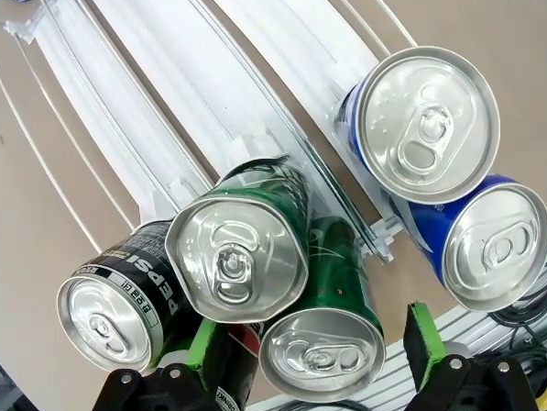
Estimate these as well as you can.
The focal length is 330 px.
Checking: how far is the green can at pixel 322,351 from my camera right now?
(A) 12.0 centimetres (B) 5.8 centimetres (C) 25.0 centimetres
(A)

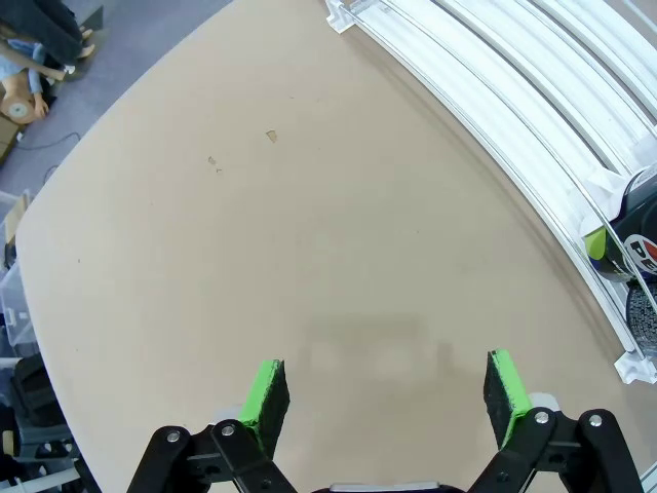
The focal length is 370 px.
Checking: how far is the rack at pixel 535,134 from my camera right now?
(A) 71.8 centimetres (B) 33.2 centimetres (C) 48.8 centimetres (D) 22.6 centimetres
(D)

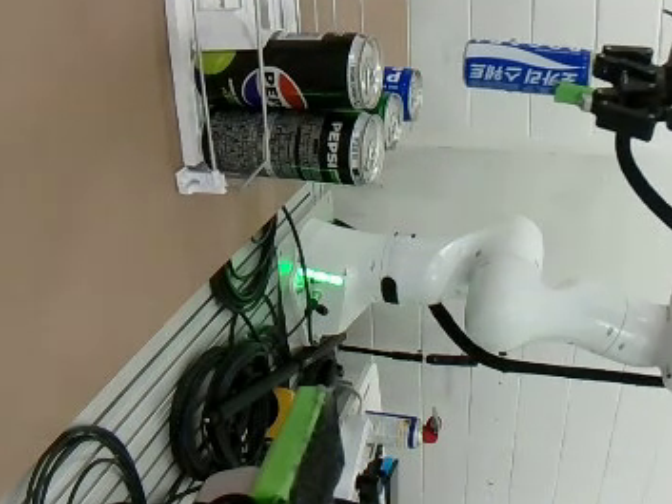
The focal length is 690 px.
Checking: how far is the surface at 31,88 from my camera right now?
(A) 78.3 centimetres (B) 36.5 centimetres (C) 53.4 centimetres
(B)

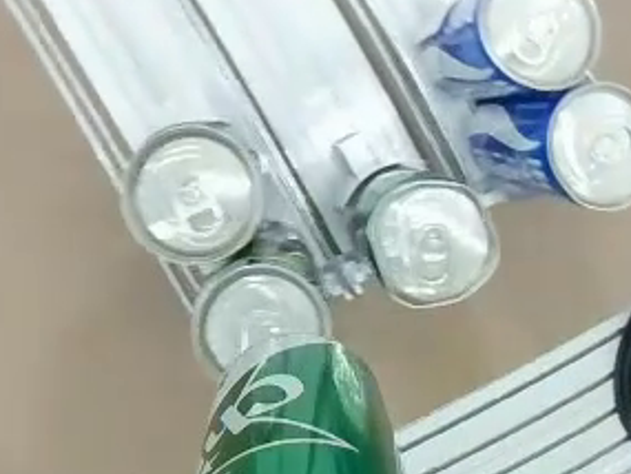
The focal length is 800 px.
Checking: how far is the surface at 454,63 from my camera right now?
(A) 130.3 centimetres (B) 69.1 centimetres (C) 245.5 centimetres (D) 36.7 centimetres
(D)

